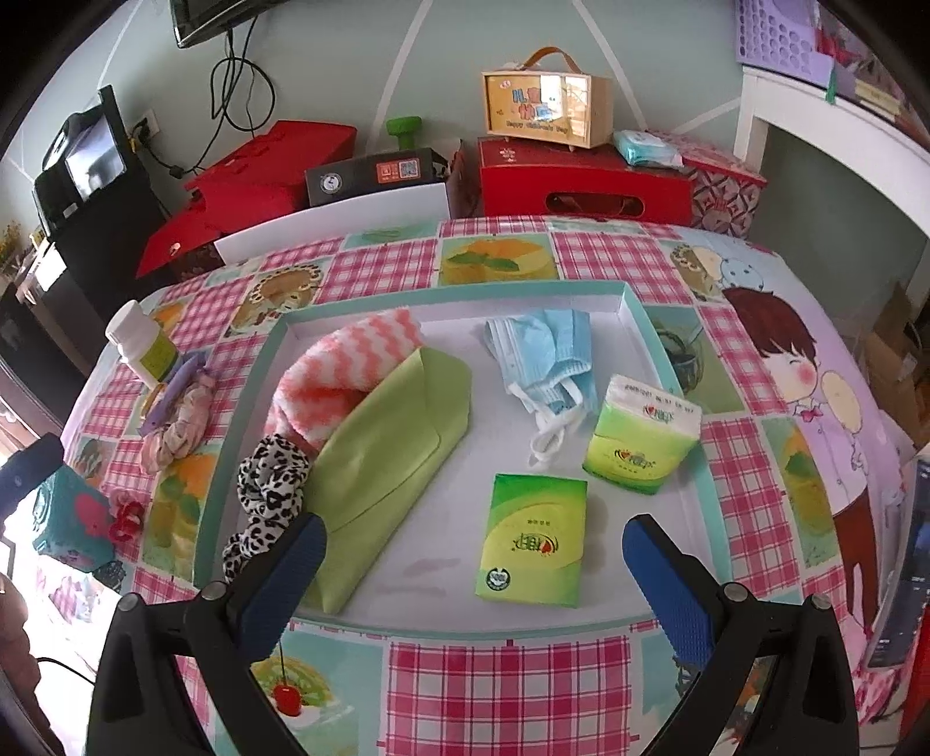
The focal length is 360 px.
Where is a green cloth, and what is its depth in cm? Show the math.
Location: (379, 460)
Edges: (325, 444), (412, 505)
Size in the image = √((412 − 325)² + (505 − 444)²) = 106 px
Actual size ≈ 6.0 cm
Distance = focal length × actual size ÷ size in the image = 360 × 6.0 ÷ 106 = 20.4 cm
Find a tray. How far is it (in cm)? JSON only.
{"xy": [418, 586], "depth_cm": 16.9}
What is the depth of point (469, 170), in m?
0.544
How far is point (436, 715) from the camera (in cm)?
12.8
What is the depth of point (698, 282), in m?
0.293
